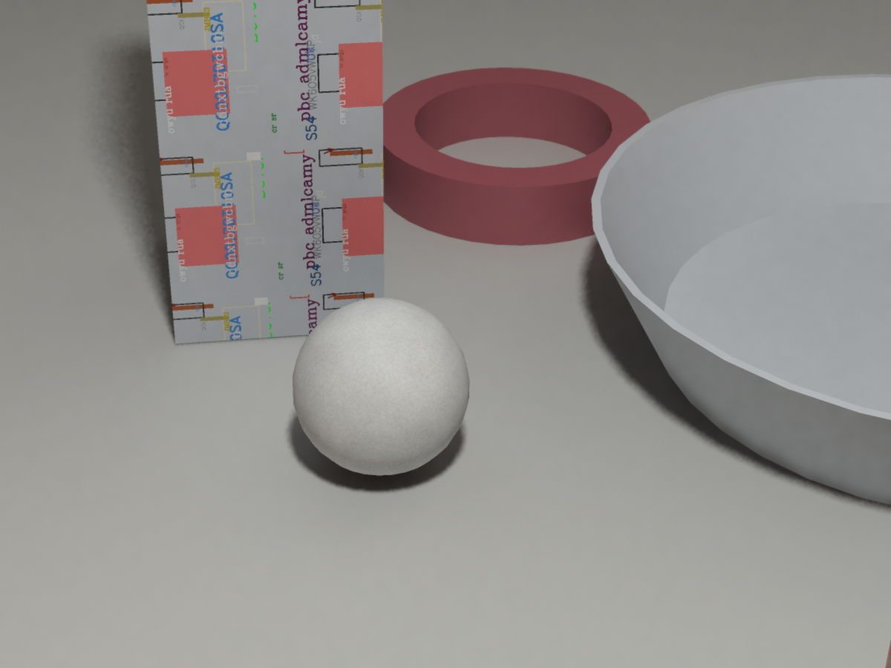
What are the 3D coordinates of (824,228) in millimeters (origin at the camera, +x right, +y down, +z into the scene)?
(140, -39, 638)

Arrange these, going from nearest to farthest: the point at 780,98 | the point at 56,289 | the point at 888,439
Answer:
1. the point at 888,439
2. the point at 56,289
3. the point at 780,98

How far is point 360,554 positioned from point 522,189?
186mm

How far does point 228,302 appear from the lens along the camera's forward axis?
0.57 metres

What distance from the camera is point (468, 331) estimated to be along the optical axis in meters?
0.58

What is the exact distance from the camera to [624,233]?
1.893 ft

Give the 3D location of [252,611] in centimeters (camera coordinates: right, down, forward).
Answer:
(-5.2, 7.4, 46.2)

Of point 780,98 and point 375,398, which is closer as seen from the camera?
point 375,398

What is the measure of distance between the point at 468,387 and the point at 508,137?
22.9cm

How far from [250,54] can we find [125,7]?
0.32 meters

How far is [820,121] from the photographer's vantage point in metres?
0.65

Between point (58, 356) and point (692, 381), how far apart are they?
0.676ft

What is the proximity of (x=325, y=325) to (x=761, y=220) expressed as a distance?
0.21 meters

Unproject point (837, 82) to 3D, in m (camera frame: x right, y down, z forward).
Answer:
(0.148, -0.095, 0.653)

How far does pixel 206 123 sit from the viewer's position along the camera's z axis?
53.2cm

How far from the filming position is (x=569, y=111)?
694mm

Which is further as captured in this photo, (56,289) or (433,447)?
(56,289)

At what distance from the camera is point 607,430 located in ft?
1.75

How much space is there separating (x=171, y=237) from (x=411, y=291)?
9.4 centimetres

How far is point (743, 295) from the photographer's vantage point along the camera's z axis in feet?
1.96

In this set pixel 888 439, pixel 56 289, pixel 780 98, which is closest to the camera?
pixel 888 439

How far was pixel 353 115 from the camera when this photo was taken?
0.54 m
